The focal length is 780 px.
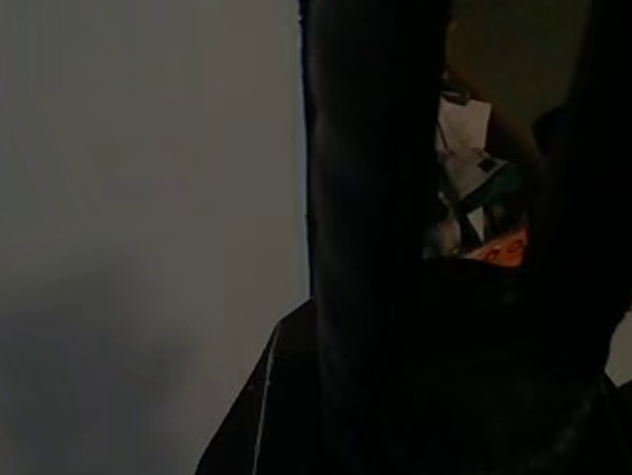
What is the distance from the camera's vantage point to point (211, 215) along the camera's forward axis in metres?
0.375

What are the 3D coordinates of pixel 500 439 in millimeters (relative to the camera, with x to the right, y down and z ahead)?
(15, 17, 66)

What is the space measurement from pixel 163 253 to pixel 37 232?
0.207 feet

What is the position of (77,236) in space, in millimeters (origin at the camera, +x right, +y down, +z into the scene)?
(-104, -1, 345)

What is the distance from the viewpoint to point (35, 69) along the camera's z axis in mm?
278

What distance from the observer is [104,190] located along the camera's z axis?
333mm

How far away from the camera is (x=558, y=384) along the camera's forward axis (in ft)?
0.221

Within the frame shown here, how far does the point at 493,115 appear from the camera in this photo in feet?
2.795

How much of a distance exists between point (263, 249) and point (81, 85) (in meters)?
0.147

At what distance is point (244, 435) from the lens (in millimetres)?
71

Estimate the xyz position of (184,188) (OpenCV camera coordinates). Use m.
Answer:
(-0.059, -0.023, 0.355)

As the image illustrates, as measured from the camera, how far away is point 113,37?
11.09 inches

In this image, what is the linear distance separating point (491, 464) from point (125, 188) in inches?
11.50

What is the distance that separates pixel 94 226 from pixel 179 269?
2.24 inches

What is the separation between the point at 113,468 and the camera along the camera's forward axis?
49.4cm

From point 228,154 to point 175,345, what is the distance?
0.131 meters

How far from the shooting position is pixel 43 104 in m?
0.289
